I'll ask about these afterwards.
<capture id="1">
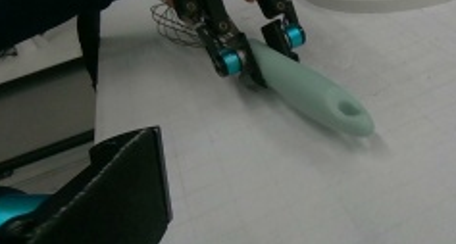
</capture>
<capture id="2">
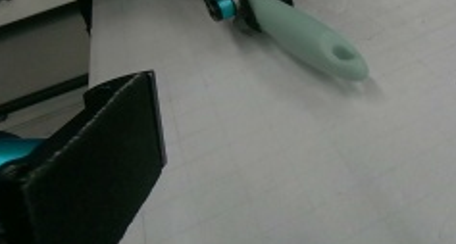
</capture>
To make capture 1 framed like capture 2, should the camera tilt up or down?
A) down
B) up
A
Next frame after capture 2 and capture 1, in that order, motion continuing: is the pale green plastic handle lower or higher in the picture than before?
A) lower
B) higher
A
